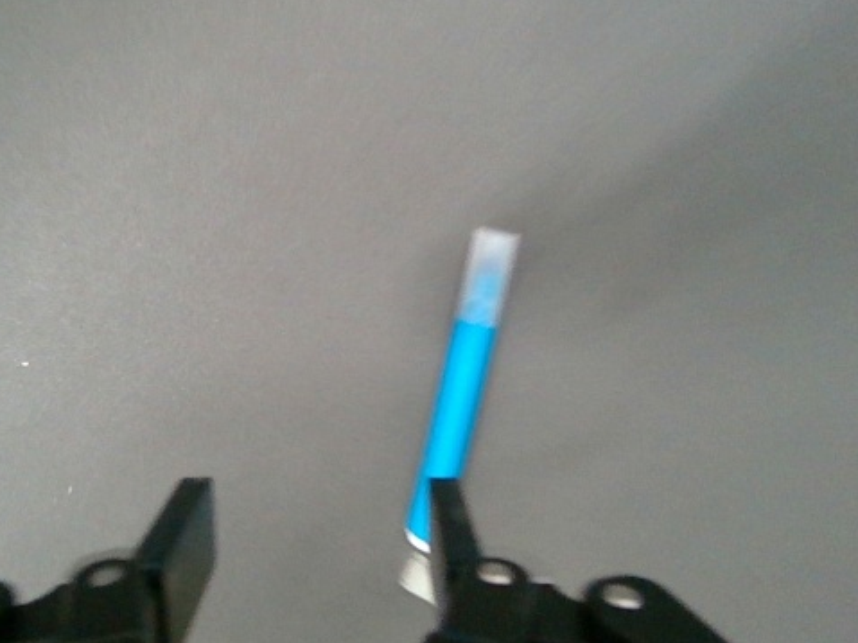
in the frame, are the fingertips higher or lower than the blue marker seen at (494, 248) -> The fingertips are lower in the frame.
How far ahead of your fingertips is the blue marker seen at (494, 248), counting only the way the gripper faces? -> It's 10.6 centimeters.
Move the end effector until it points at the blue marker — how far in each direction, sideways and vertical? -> Needs 6.6 centimeters to the right and 5.9 centimeters up to point at the blue marker.
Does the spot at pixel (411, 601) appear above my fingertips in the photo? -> No.
